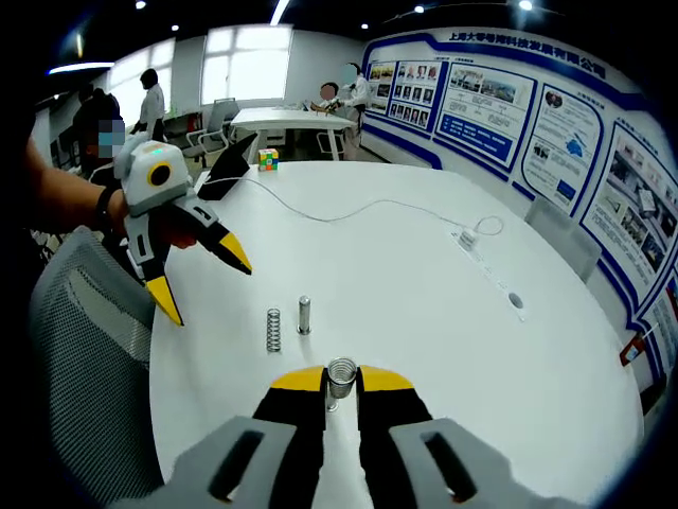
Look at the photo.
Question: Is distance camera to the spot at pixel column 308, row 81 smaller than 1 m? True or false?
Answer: False.

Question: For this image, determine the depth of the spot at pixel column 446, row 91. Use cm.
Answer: 189.1 cm.

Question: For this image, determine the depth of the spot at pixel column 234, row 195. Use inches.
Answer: 18.5 in.

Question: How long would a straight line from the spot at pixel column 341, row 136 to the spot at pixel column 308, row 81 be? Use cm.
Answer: 236.6 cm.

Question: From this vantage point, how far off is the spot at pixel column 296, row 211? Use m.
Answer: 0.443 m.

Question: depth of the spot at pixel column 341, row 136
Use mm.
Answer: 2185 mm.

